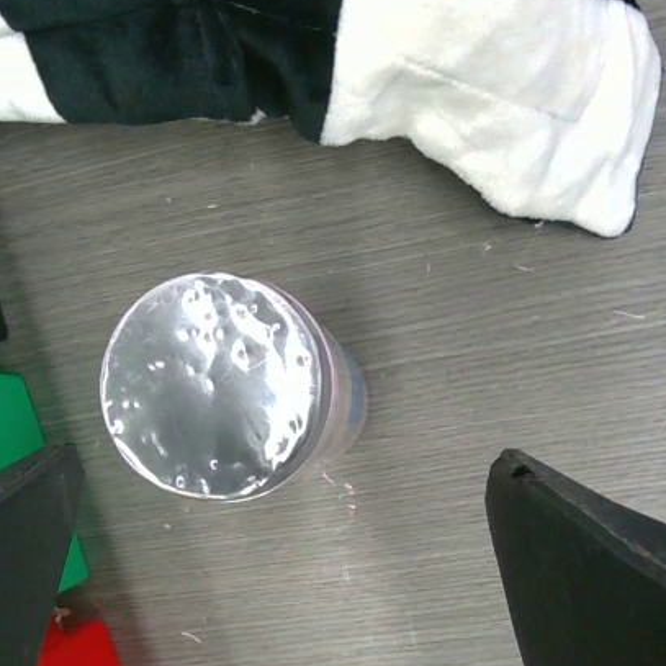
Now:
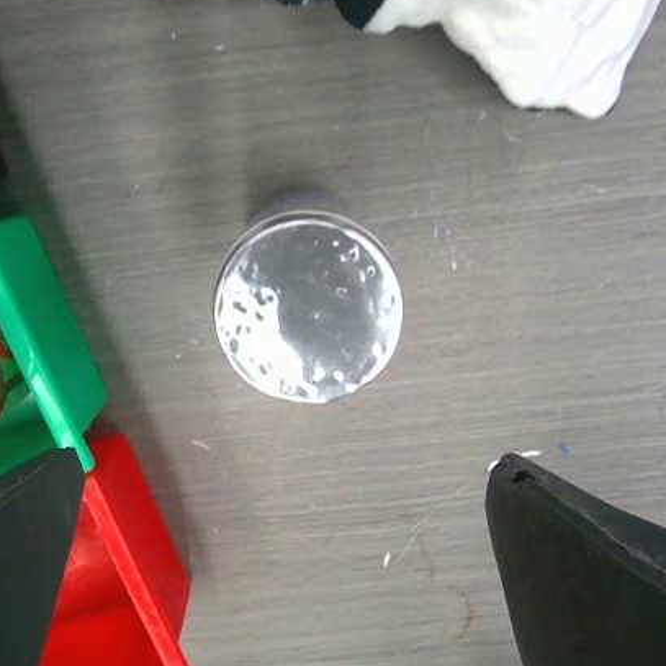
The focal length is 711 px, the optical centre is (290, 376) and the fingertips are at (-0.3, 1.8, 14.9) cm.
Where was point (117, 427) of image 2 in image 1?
[97, 613]
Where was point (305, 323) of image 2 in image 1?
[200, 395]
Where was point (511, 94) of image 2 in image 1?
[496, 200]
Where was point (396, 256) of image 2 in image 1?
[407, 403]
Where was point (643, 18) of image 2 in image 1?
[638, 117]
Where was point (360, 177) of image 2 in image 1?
[360, 320]
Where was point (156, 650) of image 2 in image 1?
out of view
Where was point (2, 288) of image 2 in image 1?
out of view
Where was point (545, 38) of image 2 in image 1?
[515, 131]
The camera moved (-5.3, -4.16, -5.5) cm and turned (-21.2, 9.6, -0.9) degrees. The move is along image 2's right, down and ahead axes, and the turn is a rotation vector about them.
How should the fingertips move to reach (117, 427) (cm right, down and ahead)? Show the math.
In image 1: (97, 613)
Lens distortion: small
Corrected for the turn = (97, 613) rotated by (21.2, -9.6, 0.9) degrees = (-27, 343)
Parallax in x = -27 - 117 = -144 px
Pixels from centre = -27 - 290 = -317 px
Depth = (focal length * move right - pixels from centre * move ahead) / parallax = (711 * (-5.3) - (-317) * (-5.5)) / (-144) = (-3768.3 - 1743.5) / (-144) = -5511.8 / (-144) = 38.3 cm
Right of the camera = (x - centre x) * depth / focal length = (117 - 290) * 38.3 / 711 = -9.3 cm
Down from the camera = (y - centre y) * depth / focal length = (427 - 376) * 38.3 / 711 = 2.7 cm
From the fingertips = (right, down, depth) - fingertips = (-9.3, 2.7, 38.3) - (-0.3, 1.8, 14.9) = (-9.0, 0.9, 23.4) cm
Would closing now pinch that exact spot? no
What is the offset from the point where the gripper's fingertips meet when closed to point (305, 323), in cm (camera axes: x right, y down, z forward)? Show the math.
In image 1: (200, 395)
Lens distortion: small
Corrected for the turn = (200, 395) rotated by (21.2, -9.6, 0.9) degrees = (66, 114)
Parallax in x = 66 - 305 = -239 px
Pixels from centre = 66 - 290 = -224 px
Depth = (focal length * move right - pixels from centre * move ahead) / parallax = (711 * (-5.3) - (-224) * (-5.5)) / (-239) = (-3768.3 - 1232) / (-239) = -5000.3 / (-239) = 20.9 cm
Right of the camera = (x - centre x) * depth / focal length = (305 - 290) * 20.9 / 711 = 0.4 cm
Down from the camera = (y - centre y) * depth / focal length = (323 - 376) * 20.9 / 711 = -1.6 cm
From the fingertips = (right, down, depth) - fingertips = (0.4, -1.6, 20.9) - (-0.3, 1.8, 14.9) = (0.7, -3.4, 6.0) cm
Would closing now pinch that exact spot? no
